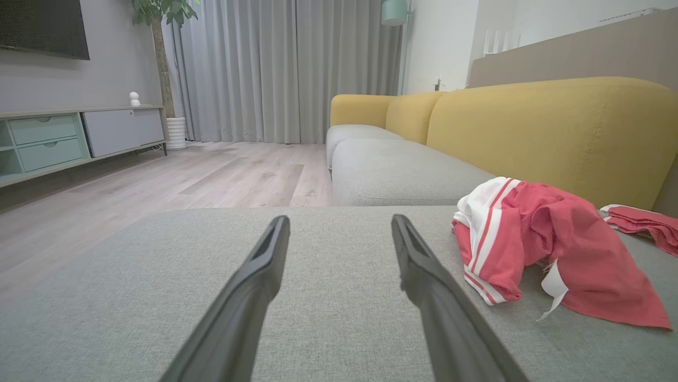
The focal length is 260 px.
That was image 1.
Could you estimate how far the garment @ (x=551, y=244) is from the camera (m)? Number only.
0.26
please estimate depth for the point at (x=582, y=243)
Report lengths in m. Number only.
0.24
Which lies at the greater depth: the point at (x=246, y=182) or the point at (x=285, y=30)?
point at (x=285, y=30)
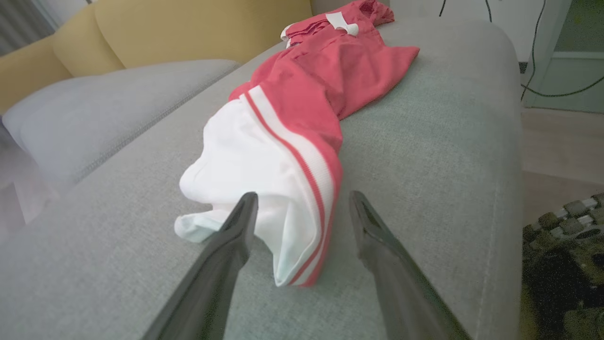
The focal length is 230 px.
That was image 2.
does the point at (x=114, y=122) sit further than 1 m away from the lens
no
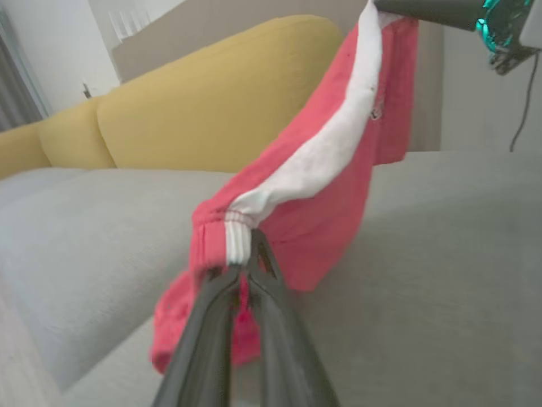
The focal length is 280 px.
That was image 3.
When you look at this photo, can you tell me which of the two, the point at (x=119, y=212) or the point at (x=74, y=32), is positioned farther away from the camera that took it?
point at (x=74, y=32)
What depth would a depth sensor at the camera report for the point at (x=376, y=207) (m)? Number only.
0.37
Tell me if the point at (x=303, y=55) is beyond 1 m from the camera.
no
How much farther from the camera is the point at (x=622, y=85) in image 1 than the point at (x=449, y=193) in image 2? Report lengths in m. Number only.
0.45
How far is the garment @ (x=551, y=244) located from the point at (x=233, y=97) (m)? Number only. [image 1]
3.98
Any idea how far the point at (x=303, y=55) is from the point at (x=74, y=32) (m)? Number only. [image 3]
1.74
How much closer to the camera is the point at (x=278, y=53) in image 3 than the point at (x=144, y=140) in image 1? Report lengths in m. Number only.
1.70
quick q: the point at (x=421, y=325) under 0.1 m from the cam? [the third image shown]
no
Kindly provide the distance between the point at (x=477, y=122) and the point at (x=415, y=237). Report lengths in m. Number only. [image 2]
0.13
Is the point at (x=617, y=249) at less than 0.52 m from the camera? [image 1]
yes
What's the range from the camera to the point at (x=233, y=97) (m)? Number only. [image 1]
3.54
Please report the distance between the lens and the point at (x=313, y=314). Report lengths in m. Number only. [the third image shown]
0.23
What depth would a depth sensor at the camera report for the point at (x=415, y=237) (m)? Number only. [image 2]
0.14
